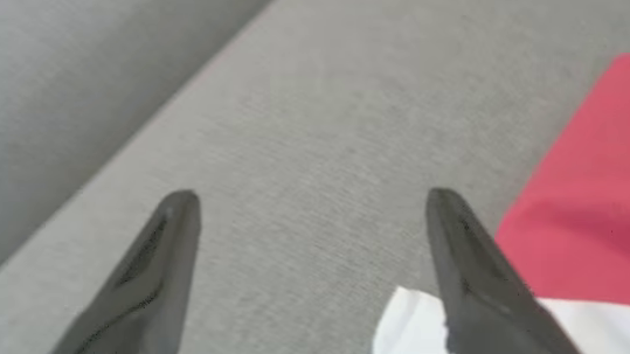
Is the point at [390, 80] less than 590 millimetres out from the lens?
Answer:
Yes
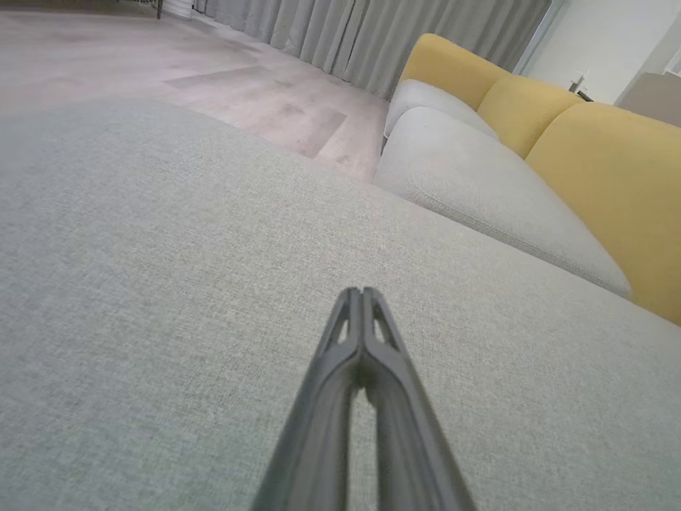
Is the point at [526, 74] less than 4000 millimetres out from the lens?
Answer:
Yes
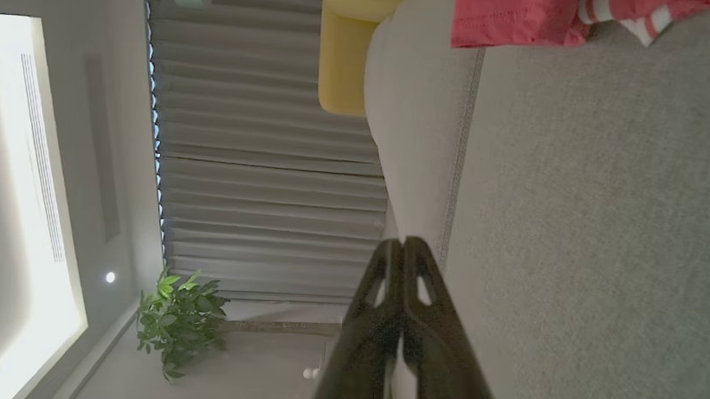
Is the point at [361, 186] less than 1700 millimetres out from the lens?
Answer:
No
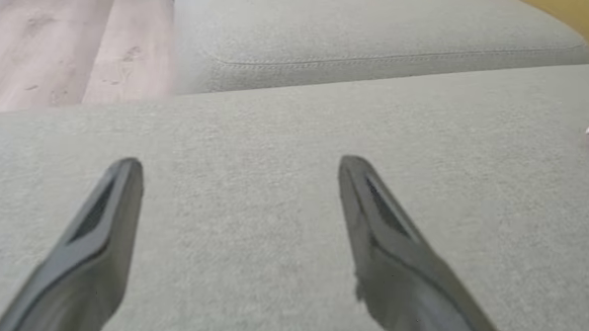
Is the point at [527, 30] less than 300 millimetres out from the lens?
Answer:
No
